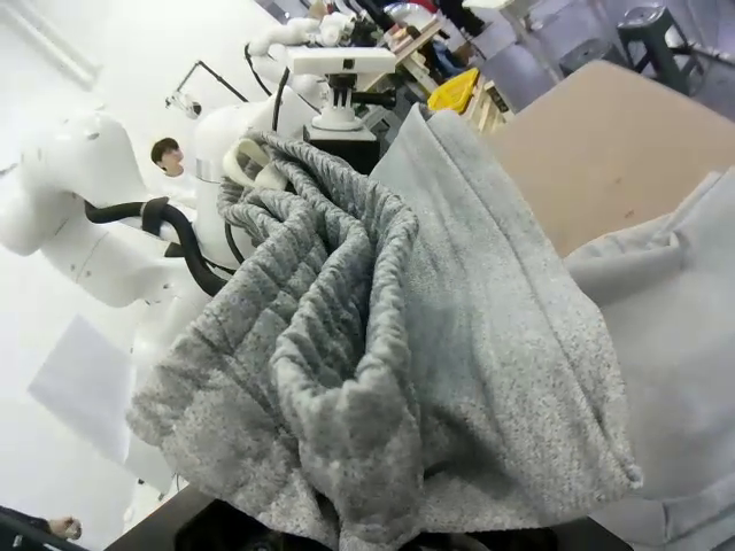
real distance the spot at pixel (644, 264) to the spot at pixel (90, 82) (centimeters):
466
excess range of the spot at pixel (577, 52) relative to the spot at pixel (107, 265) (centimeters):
91
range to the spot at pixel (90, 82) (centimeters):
318
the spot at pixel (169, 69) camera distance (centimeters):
333
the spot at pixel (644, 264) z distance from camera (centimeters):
33
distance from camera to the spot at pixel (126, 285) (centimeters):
67
